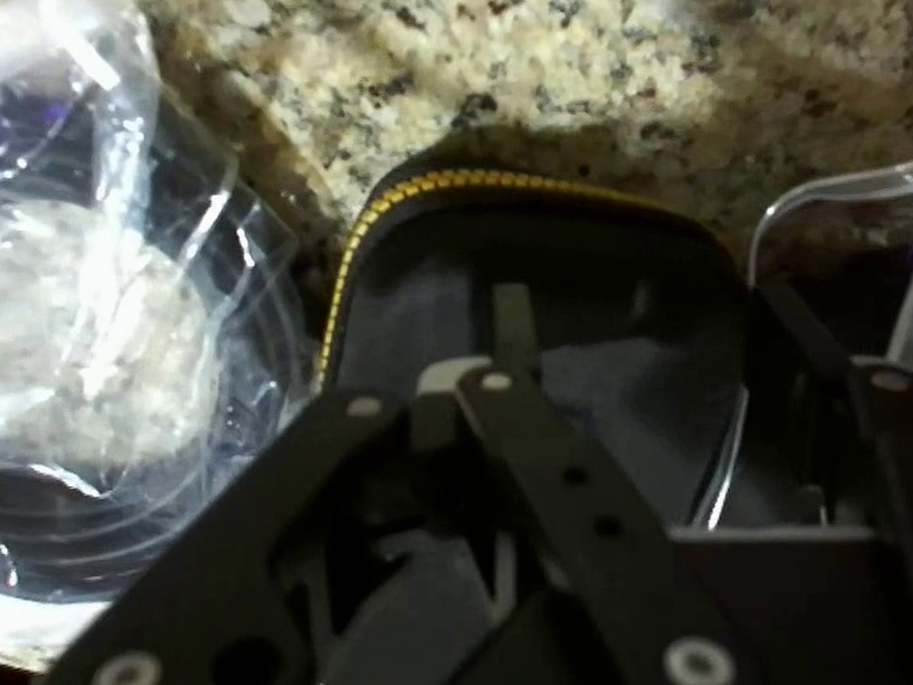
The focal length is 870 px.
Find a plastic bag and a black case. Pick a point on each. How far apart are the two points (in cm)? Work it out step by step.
Plastic bag: at (16, 347), depth: about 21.8 cm
Black case: at (528, 252), depth: about 18.1 cm
Offset in the image plane: about 12.9 cm
Depth offset = 21.8 - 18.1 = 3.7 cm
Total distance = sqrt(offset in the image plane^2 + depth offset^2) = sqrt(12.9^2 + 3.7^2) = 13.4 cm
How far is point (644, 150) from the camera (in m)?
0.24
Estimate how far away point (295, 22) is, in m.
0.20
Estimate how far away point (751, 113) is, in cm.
23.7
